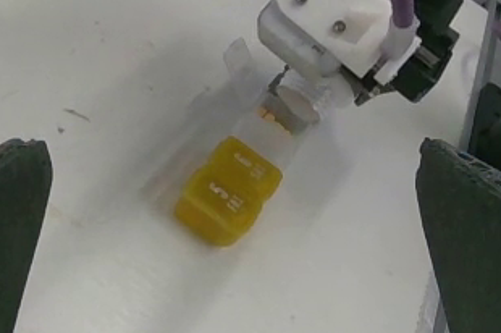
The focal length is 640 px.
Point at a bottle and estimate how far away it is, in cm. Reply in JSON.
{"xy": [225, 193], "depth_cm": 33.9}
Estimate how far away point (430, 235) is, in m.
0.14
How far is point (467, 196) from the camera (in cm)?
11.6
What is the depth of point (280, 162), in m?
0.40
